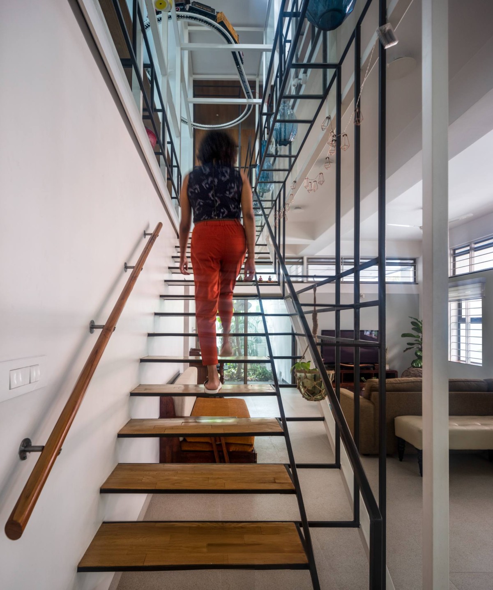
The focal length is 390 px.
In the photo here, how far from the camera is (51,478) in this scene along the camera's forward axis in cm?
133

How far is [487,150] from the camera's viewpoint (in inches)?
169

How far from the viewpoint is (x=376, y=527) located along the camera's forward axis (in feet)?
3.39

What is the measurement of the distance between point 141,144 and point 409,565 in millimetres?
3179

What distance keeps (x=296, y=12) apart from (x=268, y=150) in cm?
119

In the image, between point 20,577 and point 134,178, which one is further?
point 134,178

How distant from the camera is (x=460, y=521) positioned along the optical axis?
288 cm

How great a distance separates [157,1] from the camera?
12.1 ft

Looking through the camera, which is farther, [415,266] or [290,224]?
[415,266]

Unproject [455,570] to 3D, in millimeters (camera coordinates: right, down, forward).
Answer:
(1228, 1616, 2307)

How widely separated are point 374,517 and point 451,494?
2880 millimetres

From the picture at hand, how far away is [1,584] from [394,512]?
9.25 feet

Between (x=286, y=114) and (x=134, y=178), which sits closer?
(x=134, y=178)

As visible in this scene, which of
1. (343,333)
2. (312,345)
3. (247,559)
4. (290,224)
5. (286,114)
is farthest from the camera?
(343,333)

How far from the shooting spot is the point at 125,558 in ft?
5.18

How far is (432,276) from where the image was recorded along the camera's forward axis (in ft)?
4.65

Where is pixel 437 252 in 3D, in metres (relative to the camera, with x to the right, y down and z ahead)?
(0.69, -0.15, 1.41)

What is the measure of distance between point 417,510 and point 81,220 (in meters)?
3.16

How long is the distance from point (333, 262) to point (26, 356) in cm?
864

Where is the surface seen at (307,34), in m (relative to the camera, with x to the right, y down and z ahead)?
(0.59, -2.55, 3.85)

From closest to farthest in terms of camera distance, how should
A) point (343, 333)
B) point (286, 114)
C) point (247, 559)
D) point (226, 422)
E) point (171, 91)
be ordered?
1. point (247, 559)
2. point (226, 422)
3. point (286, 114)
4. point (171, 91)
5. point (343, 333)

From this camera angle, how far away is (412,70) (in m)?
2.31

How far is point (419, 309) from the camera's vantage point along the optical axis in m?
8.94
